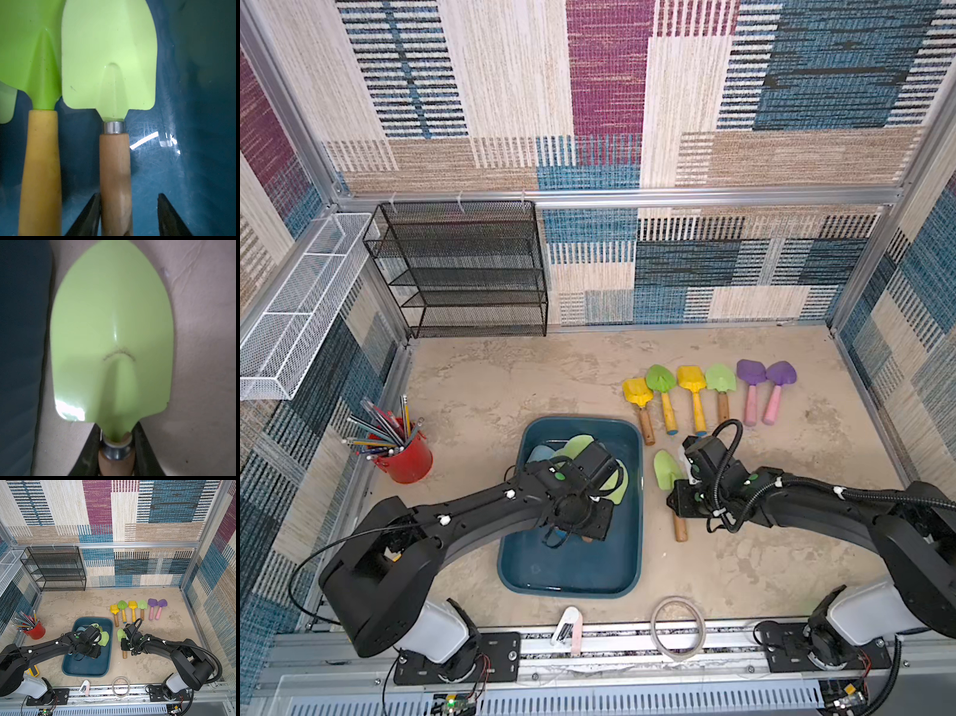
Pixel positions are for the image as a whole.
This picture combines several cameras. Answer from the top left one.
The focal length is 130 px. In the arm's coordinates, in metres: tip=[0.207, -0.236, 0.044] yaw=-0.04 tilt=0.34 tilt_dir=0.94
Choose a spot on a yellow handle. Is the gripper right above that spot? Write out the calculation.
Yellow handle: pixel (41, 169)
Where the gripper would land: (131, 189)
Offset right in the image ≈ -0.057 m
Offset up in the image ≈ 0.021 m
Image right, in the arm's axes = (cos(yaw), sin(yaw)) = (cos(-0.04), sin(-0.04)) = (0.999, -0.040)
Image up, in the arm's axes = (-sin(yaw), cos(yaw)) = (0.040, 0.999)
Move = offset right × image right + offset up × image up = -0.057 × (0.999, -0.040) + 0.021 × (0.040, 0.999) = (-0.056, 0.023) m
Goal = tip + move = (0.207, -0.236) + (-0.056, 0.023) = (0.151, -0.213) m
Length of the move = √((-0.056)² + 0.023²) = 0.061 m
Lined up (within 0.02 m)? 0.061 ≥ 0.02, so no
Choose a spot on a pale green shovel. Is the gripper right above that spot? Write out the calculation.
Pale green shovel: pixel (109, 61)
Where the gripper would land: (131, 189)
Offset right in the image ≈ -0.012 m
Offset up in the image ≈ 0.086 m
Image right, in the arm's axes = (cos(yaw), sin(yaw)) = (cos(-0.04), sin(-0.04)) = (0.999, -0.040)
Image up, in the arm's axes = (-sin(yaw), cos(yaw)) = (0.040, 0.999)
Move = offset right × image right + offset up × image up = -0.012 × (0.999, -0.040) + 0.086 × (0.040, 0.999) = (-0.009, 0.086) m
Goal = tip + move = (0.207, -0.236) + (-0.009, 0.086) = (0.198, -0.150) m
Length of the move = √((-0.009)² + 0.086²) = 0.086 m
Lined up (within 0.02 m)? 0.086 ≥ 0.02, so no
